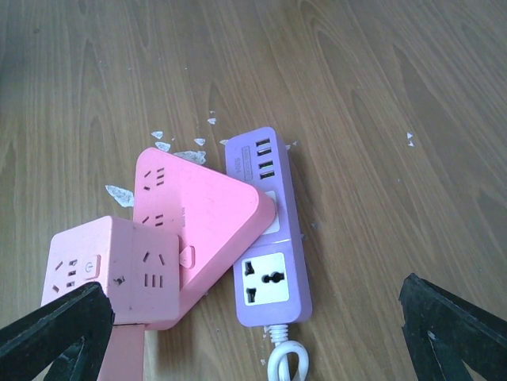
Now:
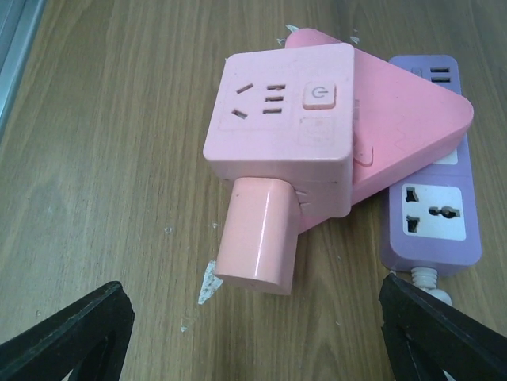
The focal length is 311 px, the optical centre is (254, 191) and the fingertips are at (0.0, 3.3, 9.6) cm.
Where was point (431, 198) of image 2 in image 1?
[262, 267]
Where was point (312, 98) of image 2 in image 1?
[85, 273]
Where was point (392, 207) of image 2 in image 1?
[236, 283]
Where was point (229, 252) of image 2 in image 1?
out of view
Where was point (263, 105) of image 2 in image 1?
[67, 279]
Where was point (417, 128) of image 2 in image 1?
[222, 225]
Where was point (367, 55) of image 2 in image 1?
[188, 164]
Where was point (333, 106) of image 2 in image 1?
[96, 276]
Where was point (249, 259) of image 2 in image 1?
out of view
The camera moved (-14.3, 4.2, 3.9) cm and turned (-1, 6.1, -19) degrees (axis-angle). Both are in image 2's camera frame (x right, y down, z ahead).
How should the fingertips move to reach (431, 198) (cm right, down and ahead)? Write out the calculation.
Match in image 1: (262, 267)
Lens distortion: small
Without the rotation = (262, 267) rotated by (1, -6.1, 19) degrees = (205, 255)
Disparity in x = 205 - 431 = -226 px
Pixels from centre = 205 - 254 = -49 px
Depth = (focal length * move right - pixels from centre * move ahead) / disparity = (311 * (-14.3) - (-49) * 3.9) / (-226) = (-4447.3 - (-191.1)) / (-226) = -4256.2 / (-226) = 18.8 cm
Right of the camera = (x - centre x) * depth / focal length = (431 - 254) * 18.8 / 311 = 10.7 cm
Down from the camera = (y - centre y) * depth / focal length = (198 - 191) * 18.8 / 311 = 0.4 cm
Offset = (right, down, depth) - fingertips = (10.7, 0.4, 18.8) - (0.0, 3.3, 9.6) = (10.7, -2.9, 9.2) cm
Is that point where the fingertips would close? no
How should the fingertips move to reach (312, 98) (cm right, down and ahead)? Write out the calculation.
Match in image 1: (85, 273)
Lens distortion: small
Without the rotation = (85, 273) rotated by (1, -6.1, 19) degrees = (22, 204)
Disparity in x = 22 - 312 = -290 px
Pixels from centre = 22 - 254 = -232 px
Depth = (focal length * move right - pixels from centre * move ahead) / disparity = (311 * (-14.3) - (-232) * 3.9) / (-290) = (-4447.3 - (-904.8)) / (-290) = -3542.5 / (-290) = 12.2 cm
Right of the camera = (x - centre x) * depth / focal length = (312 - 254) * 12.2 / 311 = 2.3 cm
Down from the camera = (y - centre y) * depth / focal length = (98 - 191) * 12.2 / 311 = -3.6 cm
Offset = (right, down, depth) - fingertips = (2.3, -3.6, 12.2) - (0.0, 3.3, 9.6) = (2.3, -6.9, 2.6) cm
Is that point where the fingertips would close? no
